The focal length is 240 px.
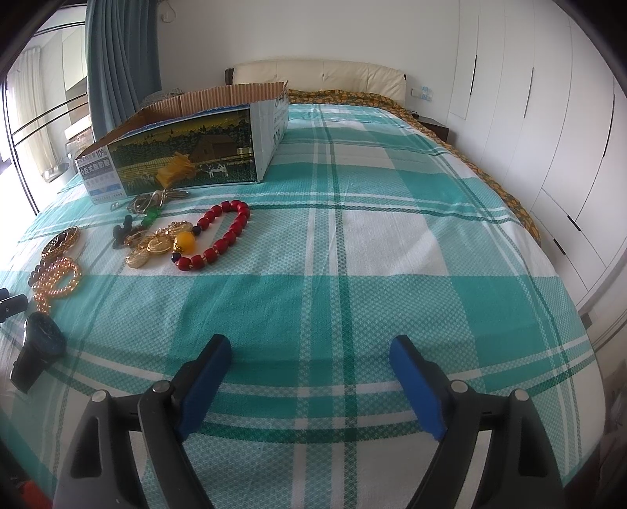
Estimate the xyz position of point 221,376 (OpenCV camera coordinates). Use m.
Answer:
(-0.038, 0.046, 0.094)

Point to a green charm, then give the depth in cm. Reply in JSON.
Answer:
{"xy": [151, 215], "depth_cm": 20.0}

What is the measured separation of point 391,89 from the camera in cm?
175.1

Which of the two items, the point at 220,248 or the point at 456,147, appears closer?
the point at 220,248

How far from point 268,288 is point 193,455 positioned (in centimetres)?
10.5

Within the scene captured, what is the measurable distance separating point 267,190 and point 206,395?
0.196 meters

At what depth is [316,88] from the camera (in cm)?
175.0

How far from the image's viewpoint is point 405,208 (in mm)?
207

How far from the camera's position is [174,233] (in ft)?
0.559

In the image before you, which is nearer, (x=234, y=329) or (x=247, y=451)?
(x=247, y=451)

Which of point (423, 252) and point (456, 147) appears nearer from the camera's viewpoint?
point (423, 252)

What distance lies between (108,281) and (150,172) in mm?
142

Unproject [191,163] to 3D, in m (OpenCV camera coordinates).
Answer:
(-0.124, -0.113, 0.215)

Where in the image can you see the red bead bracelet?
(219,235)

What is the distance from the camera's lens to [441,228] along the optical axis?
18.8cm

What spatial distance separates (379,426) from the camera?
90mm

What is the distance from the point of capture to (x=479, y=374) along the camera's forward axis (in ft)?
0.335

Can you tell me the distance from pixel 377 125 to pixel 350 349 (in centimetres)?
47.4

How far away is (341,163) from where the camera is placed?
272 millimetres
